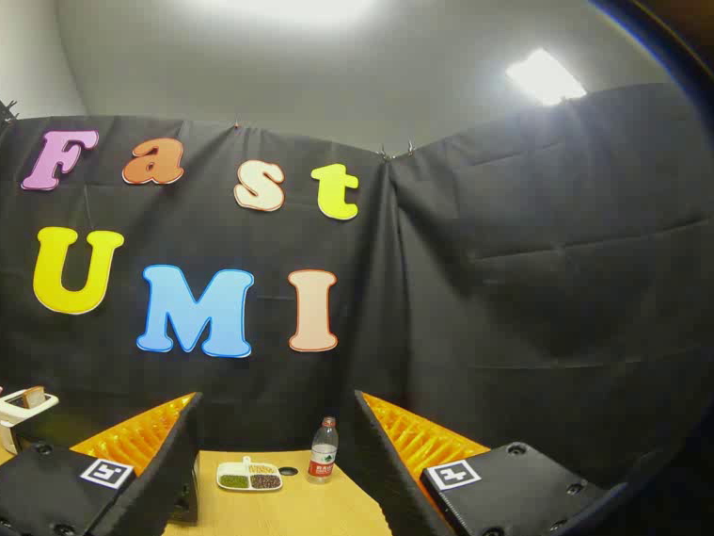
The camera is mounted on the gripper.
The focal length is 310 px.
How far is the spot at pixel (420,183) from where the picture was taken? roughly 45.3 inches
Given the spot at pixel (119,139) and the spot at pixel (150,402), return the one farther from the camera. the spot at pixel (119,139)
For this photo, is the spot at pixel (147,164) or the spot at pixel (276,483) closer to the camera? the spot at pixel (276,483)
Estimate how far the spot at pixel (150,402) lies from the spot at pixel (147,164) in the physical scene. roughly 36.7 inches
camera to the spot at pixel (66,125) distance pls roughly 27.3 inches
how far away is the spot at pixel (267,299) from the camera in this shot roughly 37.2 inches
